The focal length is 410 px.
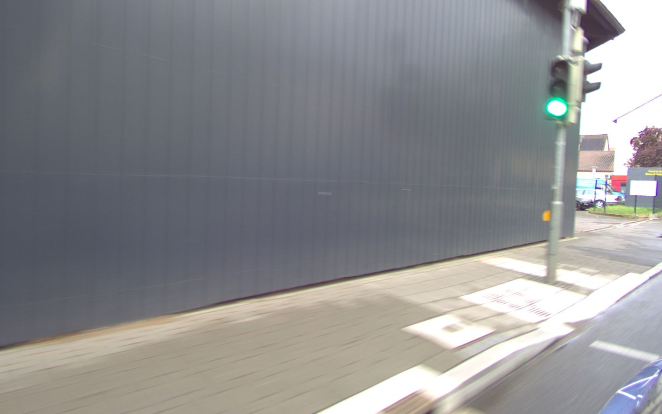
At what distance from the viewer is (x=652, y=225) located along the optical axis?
17.0 metres

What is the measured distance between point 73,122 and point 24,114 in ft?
1.06

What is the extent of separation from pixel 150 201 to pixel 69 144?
79 cm

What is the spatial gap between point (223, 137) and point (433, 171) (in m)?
3.89

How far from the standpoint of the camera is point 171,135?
11.9 feet

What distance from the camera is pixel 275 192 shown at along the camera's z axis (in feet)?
14.8

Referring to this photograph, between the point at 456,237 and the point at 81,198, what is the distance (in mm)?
6013

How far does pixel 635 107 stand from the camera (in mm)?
55533

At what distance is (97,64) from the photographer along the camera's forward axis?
3.14m

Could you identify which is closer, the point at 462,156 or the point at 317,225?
the point at 317,225

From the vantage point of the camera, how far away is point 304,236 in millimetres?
4902

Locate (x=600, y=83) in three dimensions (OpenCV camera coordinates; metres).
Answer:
(3.79, -1.68, 6.06)

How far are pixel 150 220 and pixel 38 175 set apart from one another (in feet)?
3.05

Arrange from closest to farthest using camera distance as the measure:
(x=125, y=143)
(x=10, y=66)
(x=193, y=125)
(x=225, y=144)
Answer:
(x=10, y=66) → (x=125, y=143) → (x=193, y=125) → (x=225, y=144)

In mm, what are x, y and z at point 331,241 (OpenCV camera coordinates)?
(4, 409, 5228)

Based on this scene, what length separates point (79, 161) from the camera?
123 inches

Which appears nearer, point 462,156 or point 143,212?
point 143,212

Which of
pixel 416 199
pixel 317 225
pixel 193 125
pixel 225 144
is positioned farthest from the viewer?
pixel 416 199

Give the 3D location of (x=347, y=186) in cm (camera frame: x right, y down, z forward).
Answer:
(21, -26, 538)

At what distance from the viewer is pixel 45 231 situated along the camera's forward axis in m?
2.99

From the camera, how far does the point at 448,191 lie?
7.16 m

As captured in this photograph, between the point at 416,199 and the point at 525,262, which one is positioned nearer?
the point at 416,199

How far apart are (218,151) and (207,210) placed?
571 mm
